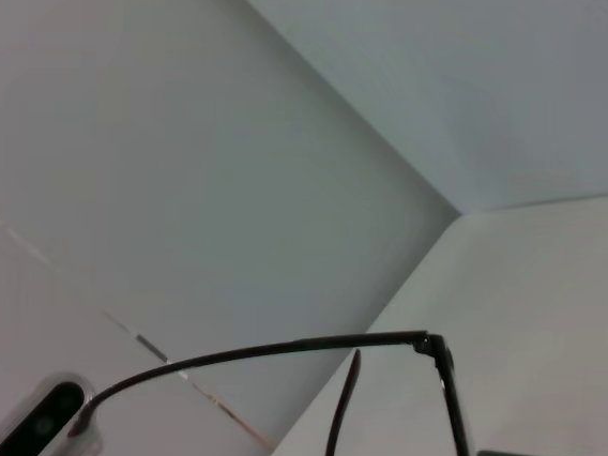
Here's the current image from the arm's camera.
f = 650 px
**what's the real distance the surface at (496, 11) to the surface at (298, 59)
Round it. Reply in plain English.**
A straight line from the surface at (496, 11) to the surface at (298, 59) would be 31 cm long.

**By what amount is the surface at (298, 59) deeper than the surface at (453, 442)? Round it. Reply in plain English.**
Compared with the surface at (453, 442), the surface at (298, 59) is farther from the lens by 23 cm.

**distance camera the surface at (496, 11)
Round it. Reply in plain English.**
The range from the camera to the surface at (496, 11) is 49 cm.

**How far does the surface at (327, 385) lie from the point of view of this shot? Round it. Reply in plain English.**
From the lens, the surface at (327, 385) is about 79 cm away.

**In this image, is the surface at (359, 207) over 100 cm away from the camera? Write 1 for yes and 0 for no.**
0

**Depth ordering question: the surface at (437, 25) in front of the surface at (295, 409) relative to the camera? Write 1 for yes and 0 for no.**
1

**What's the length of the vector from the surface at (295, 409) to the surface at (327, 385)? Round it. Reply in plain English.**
The estimated distance from the surface at (327, 385) to the surface at (295, 409) is 5 cm.

